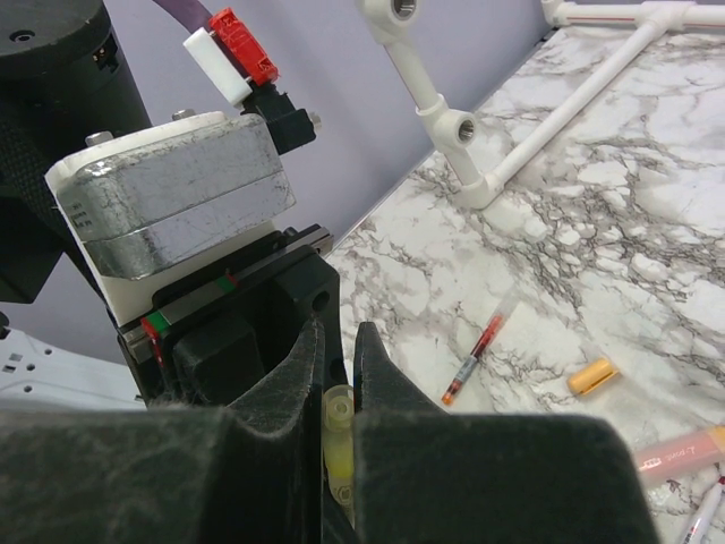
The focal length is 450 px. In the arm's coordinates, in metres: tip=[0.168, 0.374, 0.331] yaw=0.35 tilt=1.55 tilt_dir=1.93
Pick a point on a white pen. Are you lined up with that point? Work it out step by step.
White pen: pixel (698, 526)
Spot straight below the gripper: (552, 509)
Offset right in the image: about 0.097 m
Offset up in the image: about -0.020 m
Image right, in the arm's axes = (cos(yaw), sin(yaw)) = (cos(0.35), sin(0.35)) = (0.939, 0.343)
Image up, in the arm's axes = (-sin(yaw), cos(yaw)) = (-0.343, 0.939)
Move = offset right * image right + offset up * image up = 0.097 * (0.939, 0.343) + (-0.020) * (-0.343, 0.939) = (0.098, 0.014) m
New position = tip + move = (0.168, 0.374) + (0.098, 0.014) = (0.266, 0.388) m
Distance to move = sqrt(0.098^2 + 0.014^2) = 0.099 m
Lined up (within 0.02 m)? 0.099 >= 0.02, so no
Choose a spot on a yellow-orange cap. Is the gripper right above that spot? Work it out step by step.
Yellow-orange cap: pixel (600, 371)
Spot straight below the gripper: (552, 509)
Offset right in the image: about 0.072 m
Offset up in the image: about 0.100 m
Image right, in the arm's axes = (cos(yaw), sin(yaw)) = (cos(0.35), sin(0.35)) = (0.939, 0.343)
Image up, in the arm's axes = (-sin(yaw), cos(yaw)) = (-0.343, 0.939)
Move = offset right * image right + offset up * image up = 0.072 * (0.939, 0.343) + 0.100 * (-0.343, 0.939) = (0.033, 0.119) m
New position = tip + move = (0.168, 0.374) + (0.033, 0.119) = (0.201, 0.493) m
Distance to move = sqrt(0.033^2 + 0.119^2) = 0.123 m
Lined up (within 0.02 m)? 0.123 >= 0.02, so no
